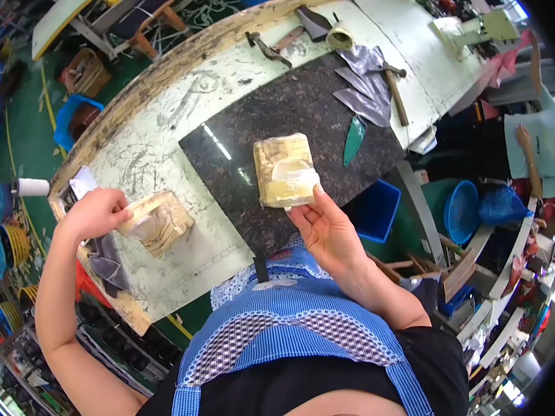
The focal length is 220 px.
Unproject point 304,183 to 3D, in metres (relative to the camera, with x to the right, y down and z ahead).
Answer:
(0.037, -0.035, 0.301)

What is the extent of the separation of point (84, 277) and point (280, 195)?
939 mm

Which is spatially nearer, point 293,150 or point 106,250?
point 293,150

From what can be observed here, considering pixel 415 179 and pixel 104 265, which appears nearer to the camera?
pixel 104 265

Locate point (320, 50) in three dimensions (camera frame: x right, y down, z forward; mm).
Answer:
(134, -442, 480)

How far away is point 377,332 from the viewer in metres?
0.210

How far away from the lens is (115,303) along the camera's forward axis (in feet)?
1.459

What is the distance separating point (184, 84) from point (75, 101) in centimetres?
123.2

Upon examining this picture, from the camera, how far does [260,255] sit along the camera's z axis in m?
0.514

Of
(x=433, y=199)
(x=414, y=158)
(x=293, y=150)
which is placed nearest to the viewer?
(x=293, y=150)

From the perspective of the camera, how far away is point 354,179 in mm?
515

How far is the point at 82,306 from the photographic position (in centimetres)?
80.8

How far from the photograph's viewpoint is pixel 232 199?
49.0 cm

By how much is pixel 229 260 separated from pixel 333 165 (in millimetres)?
353

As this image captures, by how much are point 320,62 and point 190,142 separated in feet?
1.305

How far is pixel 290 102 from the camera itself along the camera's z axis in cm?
47.3

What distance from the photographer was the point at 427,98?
534mm

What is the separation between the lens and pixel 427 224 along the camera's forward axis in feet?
3.794

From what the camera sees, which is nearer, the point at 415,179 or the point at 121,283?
the point at 121,283

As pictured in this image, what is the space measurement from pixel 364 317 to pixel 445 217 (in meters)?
1.707

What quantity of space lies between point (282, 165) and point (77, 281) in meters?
0.980

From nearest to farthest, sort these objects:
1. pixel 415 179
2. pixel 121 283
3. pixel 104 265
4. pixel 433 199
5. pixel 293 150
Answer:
pixel 293 150 → pixel 104 265 → pixel 121 283 → pixel 415 179 → pixel 433 199

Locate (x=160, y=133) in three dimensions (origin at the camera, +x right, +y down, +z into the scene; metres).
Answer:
(-0.295, -0.191, 0.471)
